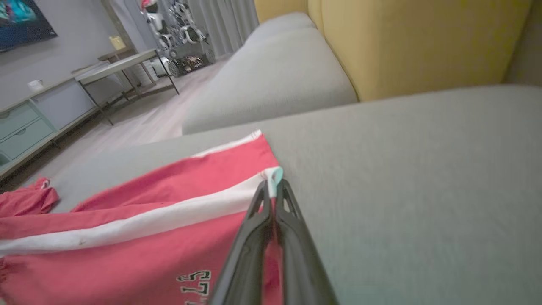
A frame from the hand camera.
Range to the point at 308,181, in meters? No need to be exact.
About 0.25 meters from the camera.

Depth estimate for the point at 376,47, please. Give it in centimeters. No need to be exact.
Roughly 46 centimeters from the viewpoint.

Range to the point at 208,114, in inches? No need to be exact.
The camera is 25 inches from the point at 208,114.

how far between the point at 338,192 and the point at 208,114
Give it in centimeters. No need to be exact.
Looks like 53 centimeters.

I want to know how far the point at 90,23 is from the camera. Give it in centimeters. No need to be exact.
Around 250 centimeters.

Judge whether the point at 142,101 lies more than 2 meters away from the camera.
Yes.

